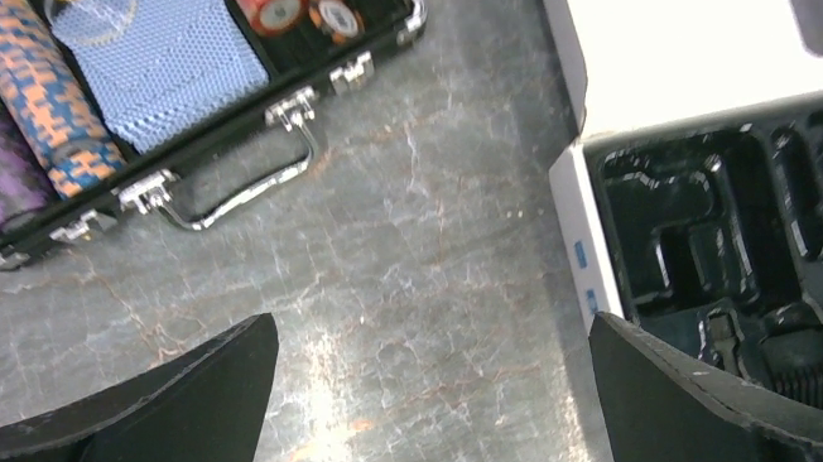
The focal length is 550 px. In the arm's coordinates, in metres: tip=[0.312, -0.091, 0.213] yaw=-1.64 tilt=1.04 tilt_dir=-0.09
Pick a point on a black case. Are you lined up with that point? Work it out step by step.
Black case: at (318, 68)
Spot straight below the gripper: (423, 340)
Offset right in the picture ≈ -0.063 m
Offset up in the picture ≈ 0.157 m
Picture right, in the arm's axes = (cos(yaw), sin(yaw)) = (cos(-1.64), sin(-1.64)) = (-0.069, -0.998)
Picture up, in the arm's axes = (-sin(yaw), cos(yaw)) = (0.998, -0.069)
Move = offset right * picture right + offset up * picture up = -0.063 * (-0.069, -0.998) + 0.157 * (0.998, -0.069) = (0.161, 0.052) m
Target = tip + move = (0.312, -0.091) + (0.161, 0.052) = (0.473, -0.039) m
Distance to move = sqrt(0.161^2 + 0.052^2) = 0.169 m
Lined up (within 0.02 m)? 0.169 >= 0.02, so no
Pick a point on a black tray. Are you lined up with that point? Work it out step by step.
Black tray: at (783, 217)
Spot straight below the gripper: (423, 340)
Offset right in the picture ≈ 0.205 m
Offset up in the picture ≈ 0.068 m
Picture right, in the arm's axes = (cos(yaw), sin(yaw)) = (cos(-1.64), sin(-1.64)) = (-0.069, -0.998)
Picture up, in the arm's axes = (-sin(yaw), cos(yaw)) = (0.998, -0.069)
Move = offset right * picture right + offset up * picture up = 0.205 * (-0.069, -0.998) + 0.068 * (0.998, -0.069) = (0.054, -0.209) m
Target = tip + move = (0.312, -0.091) + (0.054, -0.209) = (0.366, -0.300) m
Distance to move = sqrt(0.054^2 + (-0.209)^2) = 0.216 m
Lined up (within 0.02 m)? 0.216 >= 0.02, so no
